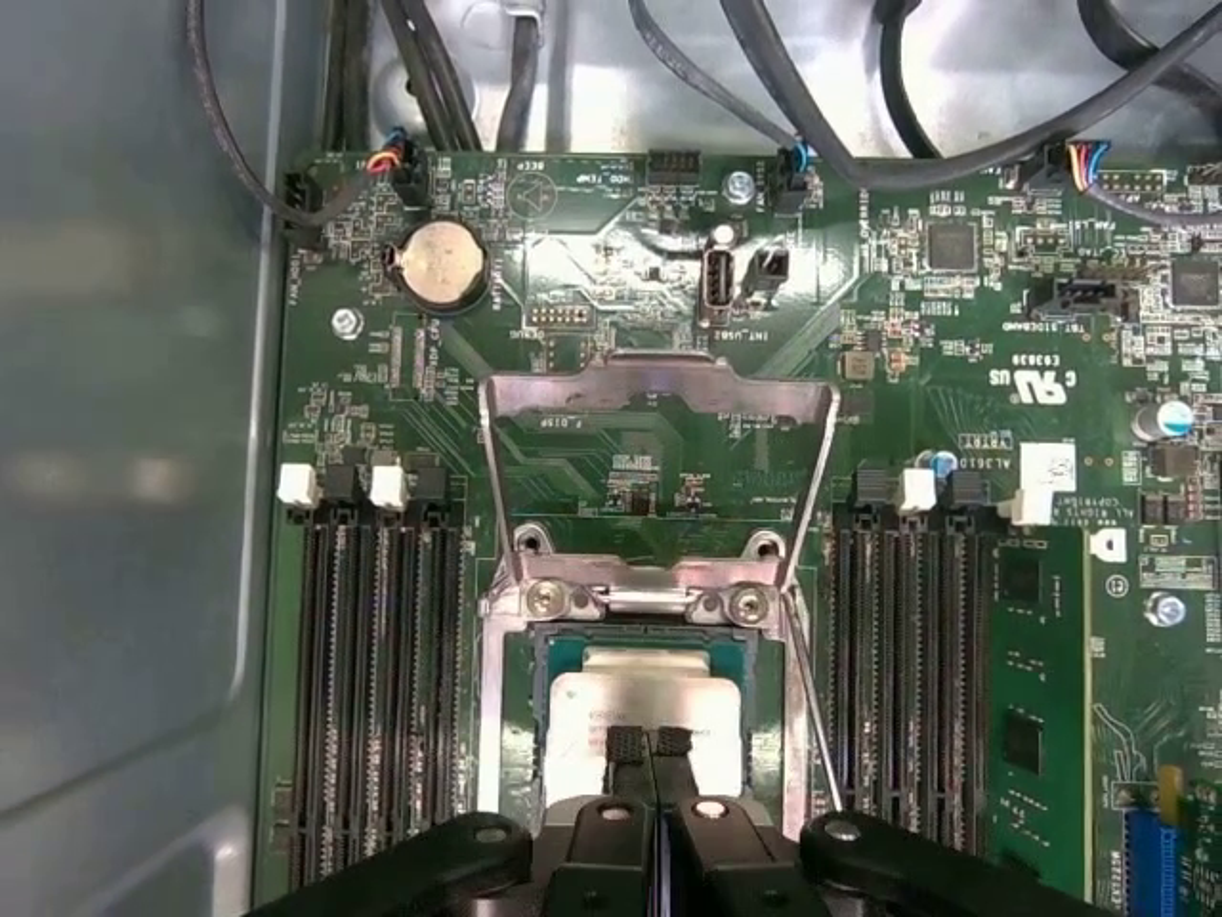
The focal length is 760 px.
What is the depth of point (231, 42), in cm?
16.2
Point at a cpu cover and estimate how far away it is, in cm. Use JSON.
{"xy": [659, 371], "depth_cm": 17.6}
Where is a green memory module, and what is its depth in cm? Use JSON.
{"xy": [1032, 707], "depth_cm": 15.5}
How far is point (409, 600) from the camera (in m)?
0.176
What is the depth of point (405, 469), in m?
0.182
